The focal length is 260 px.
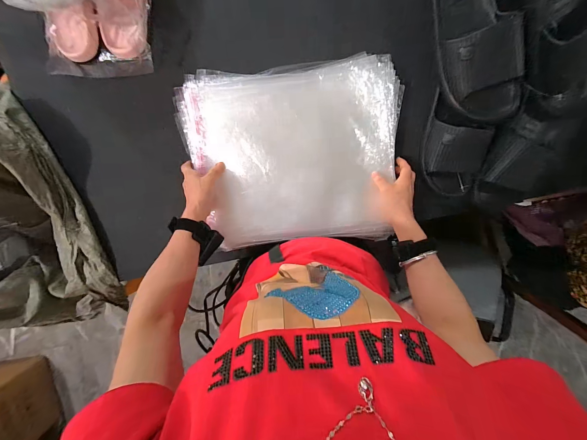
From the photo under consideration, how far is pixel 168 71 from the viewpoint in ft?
1.670

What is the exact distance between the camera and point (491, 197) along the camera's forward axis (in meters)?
0.540

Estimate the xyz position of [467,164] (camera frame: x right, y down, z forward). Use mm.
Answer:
(343, -109, 512)

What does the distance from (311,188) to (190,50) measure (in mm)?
358

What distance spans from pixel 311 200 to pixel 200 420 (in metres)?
0.406

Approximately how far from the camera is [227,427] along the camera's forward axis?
6.78 inches

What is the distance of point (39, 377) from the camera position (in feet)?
4.327

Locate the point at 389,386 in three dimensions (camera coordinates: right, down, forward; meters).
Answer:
(0.070, 0.121, 0.189)

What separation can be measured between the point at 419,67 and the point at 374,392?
55.5 cm

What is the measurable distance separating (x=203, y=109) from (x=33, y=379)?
5.581 ft

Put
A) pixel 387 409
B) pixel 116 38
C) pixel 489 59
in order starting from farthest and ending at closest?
pixel 116 38, pixel 489 59, pixel 387 409

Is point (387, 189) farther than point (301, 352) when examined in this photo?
Yes

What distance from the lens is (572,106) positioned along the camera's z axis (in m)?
0.485

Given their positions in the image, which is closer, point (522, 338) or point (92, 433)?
point (92, 433)

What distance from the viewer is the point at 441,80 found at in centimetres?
48.4

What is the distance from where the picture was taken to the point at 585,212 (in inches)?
21.67

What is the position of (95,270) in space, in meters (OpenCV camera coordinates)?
(-0.434, 0.112, 0.568)

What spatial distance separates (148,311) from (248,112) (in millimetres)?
377

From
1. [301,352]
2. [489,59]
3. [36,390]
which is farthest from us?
[36,390]

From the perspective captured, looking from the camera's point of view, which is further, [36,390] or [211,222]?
[36,390]

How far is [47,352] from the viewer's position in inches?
55.10

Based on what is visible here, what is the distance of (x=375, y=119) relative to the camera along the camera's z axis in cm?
48.6

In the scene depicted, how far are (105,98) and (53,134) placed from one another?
0.459ft
